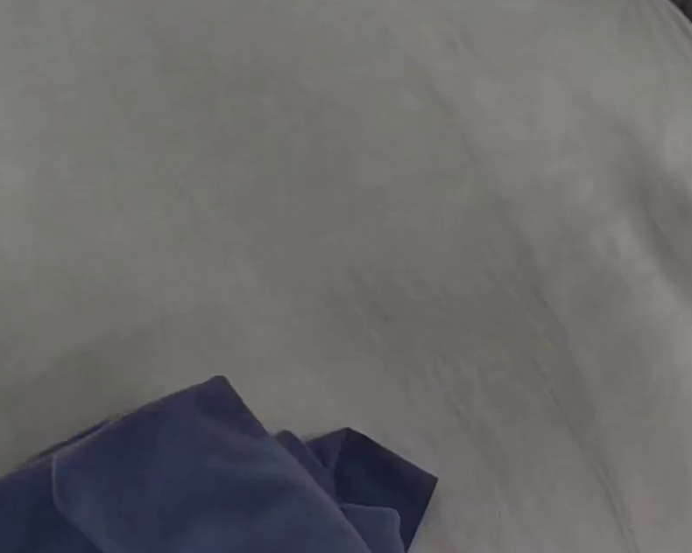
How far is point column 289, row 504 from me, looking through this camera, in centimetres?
11.6 cm from the camera.
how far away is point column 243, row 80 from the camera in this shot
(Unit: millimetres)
The camera is 269 mm from point column 243, row 80.
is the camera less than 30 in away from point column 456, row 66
yes
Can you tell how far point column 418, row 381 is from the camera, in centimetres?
About 19.1 cm from the camera.
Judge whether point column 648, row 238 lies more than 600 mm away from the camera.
no
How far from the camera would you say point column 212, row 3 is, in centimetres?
Somewhere near 31.4 cm.
